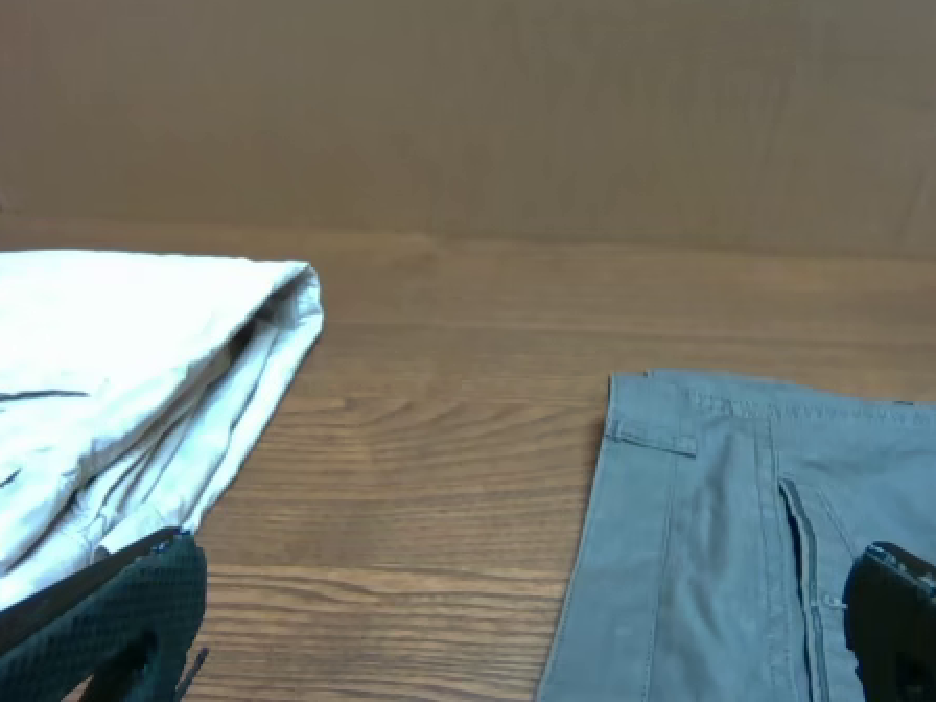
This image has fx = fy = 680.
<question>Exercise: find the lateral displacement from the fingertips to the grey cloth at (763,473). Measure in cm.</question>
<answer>Right 12.1 cm</answer>
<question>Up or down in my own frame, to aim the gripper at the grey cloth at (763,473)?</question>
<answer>Down</answer>
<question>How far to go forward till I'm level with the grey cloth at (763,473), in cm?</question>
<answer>21.5 cm</answer>
